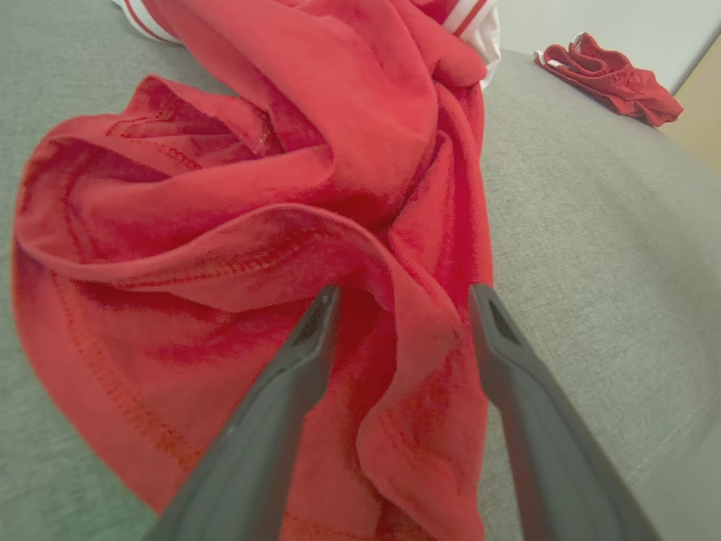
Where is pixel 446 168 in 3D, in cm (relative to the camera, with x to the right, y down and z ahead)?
(3.6, -4.3, 15.0)

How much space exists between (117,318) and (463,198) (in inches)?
5.04

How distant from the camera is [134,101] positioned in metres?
0.16

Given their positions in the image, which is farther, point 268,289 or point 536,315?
point 536,315

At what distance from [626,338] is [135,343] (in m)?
0.21

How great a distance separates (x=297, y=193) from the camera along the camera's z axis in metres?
0.11

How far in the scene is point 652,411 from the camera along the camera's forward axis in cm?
14.9

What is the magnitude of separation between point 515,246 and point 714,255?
0.22 metres

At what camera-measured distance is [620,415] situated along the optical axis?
0.14 metres

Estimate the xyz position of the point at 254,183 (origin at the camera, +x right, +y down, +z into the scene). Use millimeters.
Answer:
(-31, -26, 113)

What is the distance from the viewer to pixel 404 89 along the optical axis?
0.495 feet

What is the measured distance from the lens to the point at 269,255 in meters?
0.11

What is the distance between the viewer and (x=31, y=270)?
11.3 cm

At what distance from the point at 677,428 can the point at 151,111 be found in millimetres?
279

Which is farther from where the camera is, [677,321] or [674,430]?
[677,321]

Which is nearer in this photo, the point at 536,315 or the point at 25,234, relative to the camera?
the point at 25,234

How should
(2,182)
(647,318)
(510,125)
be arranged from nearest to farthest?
(2,182), (647,318), (510,125)

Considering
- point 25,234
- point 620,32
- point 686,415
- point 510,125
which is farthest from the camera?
point 620,32

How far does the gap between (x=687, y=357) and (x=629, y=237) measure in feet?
0.30

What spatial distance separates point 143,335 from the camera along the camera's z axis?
0.366 feet

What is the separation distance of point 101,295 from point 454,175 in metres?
0.13

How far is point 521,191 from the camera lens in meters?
0.23

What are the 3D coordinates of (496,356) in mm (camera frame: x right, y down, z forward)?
(30, 19, 76)
